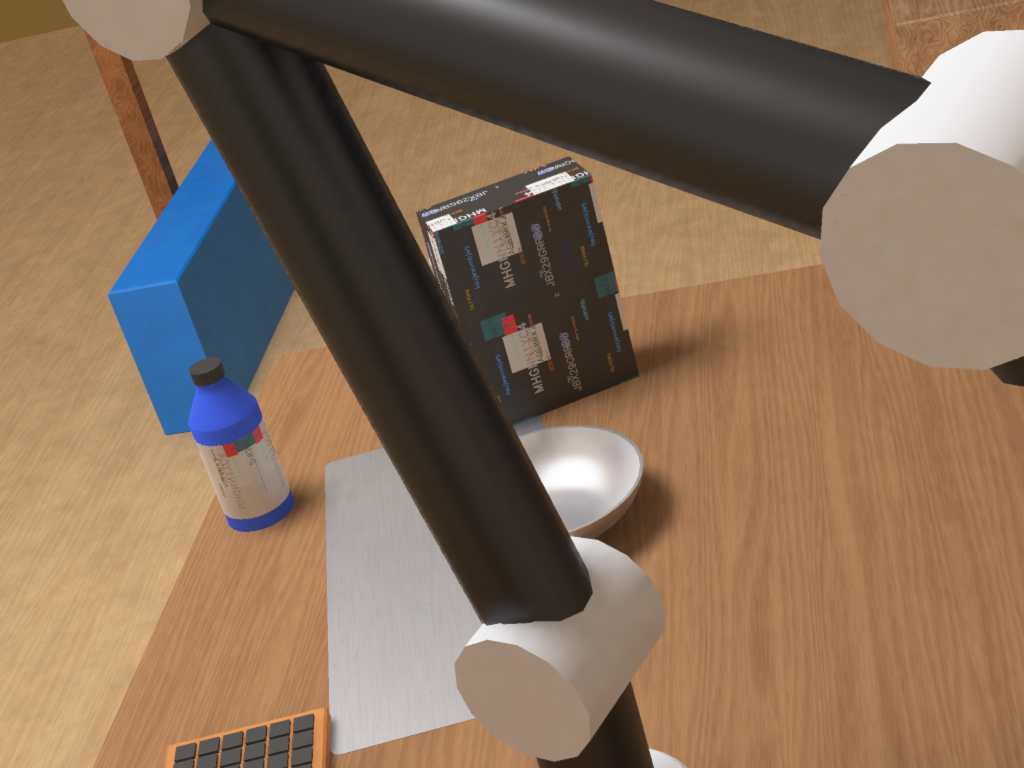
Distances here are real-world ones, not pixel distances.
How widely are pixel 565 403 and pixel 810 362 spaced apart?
0.24 metres

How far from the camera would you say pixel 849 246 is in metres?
0.60

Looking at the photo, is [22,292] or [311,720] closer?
[311,720]

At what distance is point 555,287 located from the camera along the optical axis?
154.3 cm

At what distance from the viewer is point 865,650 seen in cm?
119.5

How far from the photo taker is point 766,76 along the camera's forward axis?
2.086 feet

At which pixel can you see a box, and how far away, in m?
(533, 287), 1.536 m

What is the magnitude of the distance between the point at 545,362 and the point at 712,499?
250 millimetres

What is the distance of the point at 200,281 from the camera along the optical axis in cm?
302.8

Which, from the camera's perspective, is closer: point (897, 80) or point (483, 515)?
point (897, 80)

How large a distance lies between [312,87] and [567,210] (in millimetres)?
678

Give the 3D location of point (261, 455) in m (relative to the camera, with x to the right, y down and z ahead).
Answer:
(-0.234, 0.067, 1.516)

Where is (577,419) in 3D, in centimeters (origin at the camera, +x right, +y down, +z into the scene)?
(6.3, 3.4, 157.4)

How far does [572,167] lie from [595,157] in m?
0.83

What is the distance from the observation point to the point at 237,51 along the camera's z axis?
2.733ft

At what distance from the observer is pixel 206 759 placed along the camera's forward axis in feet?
4.08

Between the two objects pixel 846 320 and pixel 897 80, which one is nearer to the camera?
pixel 897 80

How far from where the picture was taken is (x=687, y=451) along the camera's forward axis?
4.854 ft
